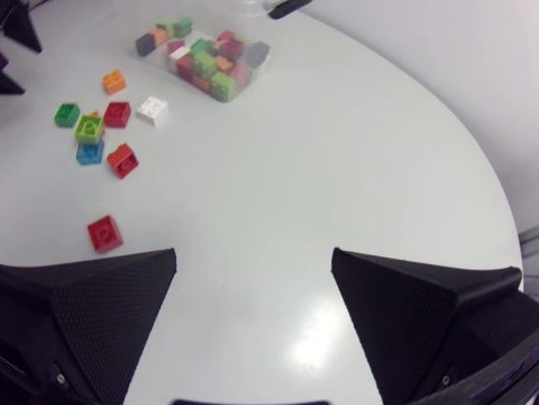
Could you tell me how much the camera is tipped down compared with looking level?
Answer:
66 degrees
